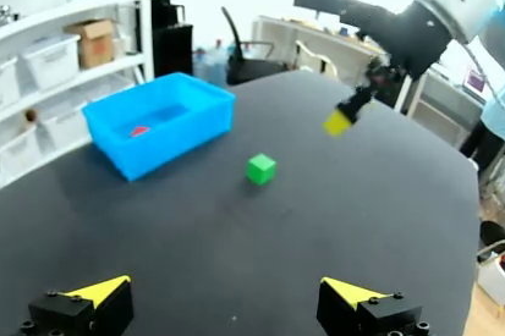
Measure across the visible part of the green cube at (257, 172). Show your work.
Real span ≈ 4.6 cm
Endpoints: (249, 180), (271, 159)
Apparent span = √((271 − 249)² + (180 − 159)²) = 30 px
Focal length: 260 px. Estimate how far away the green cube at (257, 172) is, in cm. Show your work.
Distance from the camera = focal length × real span / apparent span = 260 × 4.6 / 30 = 39.9 cm
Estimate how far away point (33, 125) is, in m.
1.102
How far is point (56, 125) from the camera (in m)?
1.210
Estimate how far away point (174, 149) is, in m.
0.403
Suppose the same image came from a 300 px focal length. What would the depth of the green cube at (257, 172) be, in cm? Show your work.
Distance from the camera = focal length × real span / apparent span = 300 × 4.6 / 30 = 46.0 cm
